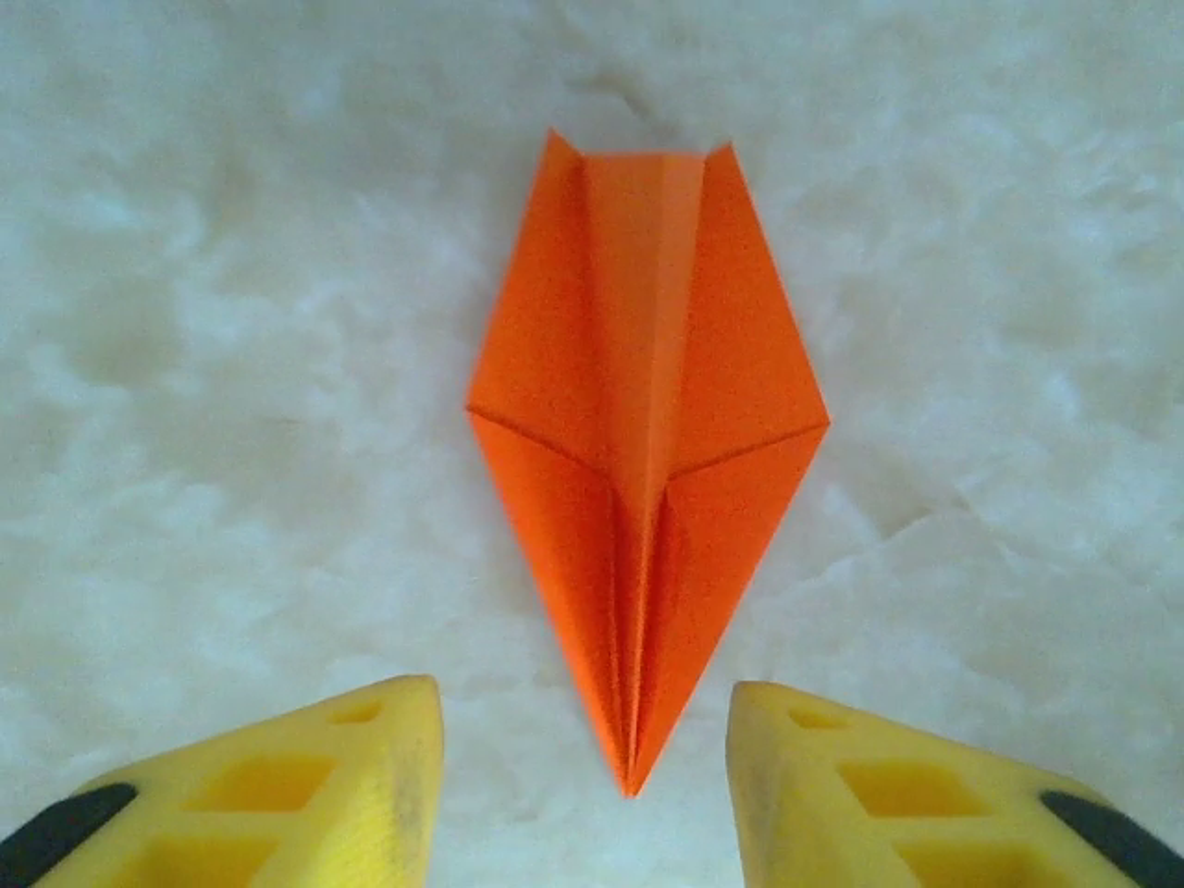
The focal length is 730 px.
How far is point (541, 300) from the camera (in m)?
0.221
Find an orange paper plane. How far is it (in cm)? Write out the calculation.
Position in the image: (648, 411)
Edge pixels: (549, 136), (724, 627)
Size in the image = √((724 − 549)² + (627 − 136)²) = 521 px
Physical size ≈ 16.4 cm
Distance from the camera = focal length × physical size ÷ size in the image = 730 × 16.4 ÷ 521 = 23.0 cm
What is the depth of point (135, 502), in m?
0.232
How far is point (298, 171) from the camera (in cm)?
23.7
